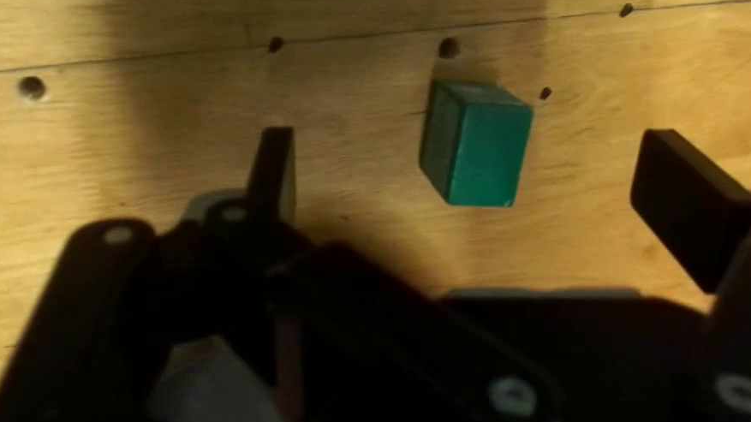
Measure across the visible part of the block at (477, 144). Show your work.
Actual size ≈ 4.2 cm
Edge pixels: (422, 135), (525, 153)
Size in the image = sqrt((525 - 422)^2 + (153 - 135)^2) = 105 px
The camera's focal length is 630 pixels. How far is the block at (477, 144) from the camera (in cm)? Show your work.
Depth = focal length * actual size / size in the image = 630 * 4.2 / 105 = 25.2 cm
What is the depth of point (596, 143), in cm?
27.5
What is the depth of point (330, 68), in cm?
24.4
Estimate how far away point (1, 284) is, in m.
0.246
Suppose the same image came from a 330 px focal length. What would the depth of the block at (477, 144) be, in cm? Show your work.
Depth = focal length * actual size / size in the image = 330 * 4.2 / 105 = 13.2 cm
